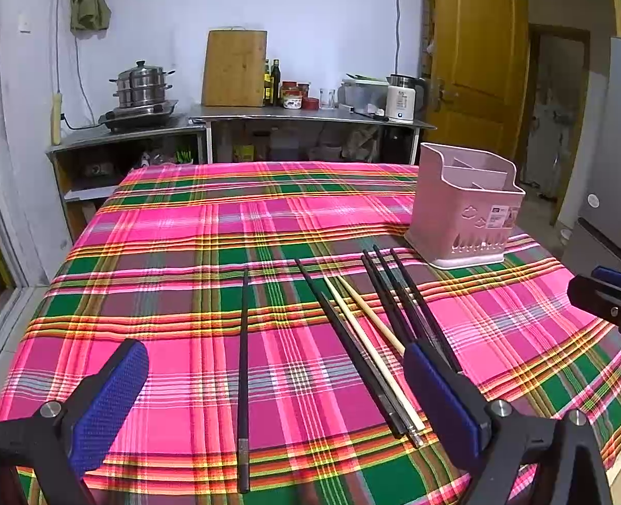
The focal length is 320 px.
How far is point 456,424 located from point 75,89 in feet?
6.006

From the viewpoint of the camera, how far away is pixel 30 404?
15.7 cm

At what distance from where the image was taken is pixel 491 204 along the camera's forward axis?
0.356 metres

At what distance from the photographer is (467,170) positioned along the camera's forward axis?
375mm

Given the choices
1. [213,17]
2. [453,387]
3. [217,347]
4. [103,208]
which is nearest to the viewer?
[453,387]

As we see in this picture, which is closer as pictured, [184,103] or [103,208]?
[103,208]

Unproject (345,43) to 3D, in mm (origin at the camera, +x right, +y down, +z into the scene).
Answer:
(232, -1199, 1535)

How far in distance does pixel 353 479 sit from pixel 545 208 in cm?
386.7

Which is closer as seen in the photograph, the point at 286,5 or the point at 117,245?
the point at 117,245

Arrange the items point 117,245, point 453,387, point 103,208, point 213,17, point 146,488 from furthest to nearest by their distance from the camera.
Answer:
1. point 213,17
2. point 103,208
3. point 117,245
4. point 146,488
5. point 453,387

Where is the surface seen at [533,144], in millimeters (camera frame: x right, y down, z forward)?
(2681, -1245, 2901)

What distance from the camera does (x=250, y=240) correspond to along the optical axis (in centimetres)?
40.6

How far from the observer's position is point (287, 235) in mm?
425

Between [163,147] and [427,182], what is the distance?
1229 mm

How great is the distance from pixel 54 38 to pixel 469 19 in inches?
83.21

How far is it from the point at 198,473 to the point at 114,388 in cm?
13.5

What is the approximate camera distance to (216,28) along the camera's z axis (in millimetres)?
1325

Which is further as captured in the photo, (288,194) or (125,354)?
(288,194)

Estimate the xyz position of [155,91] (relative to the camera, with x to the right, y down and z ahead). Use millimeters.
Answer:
(-689, -740, 1179)

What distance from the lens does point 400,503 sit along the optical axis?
152 mm

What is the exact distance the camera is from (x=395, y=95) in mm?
1349

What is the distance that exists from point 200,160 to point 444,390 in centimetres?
135.4

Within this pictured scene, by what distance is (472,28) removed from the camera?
1275 mm
